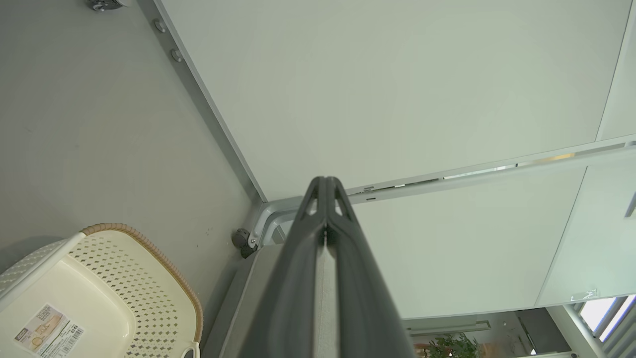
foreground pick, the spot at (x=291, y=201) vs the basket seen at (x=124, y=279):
The basket seen at (x=124, y=279)
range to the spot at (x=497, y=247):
1022 mm
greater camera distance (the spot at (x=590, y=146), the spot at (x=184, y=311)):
The spot at (x=590, y=146)
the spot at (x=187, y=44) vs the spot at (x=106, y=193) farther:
The spot at (x=187, y=44)
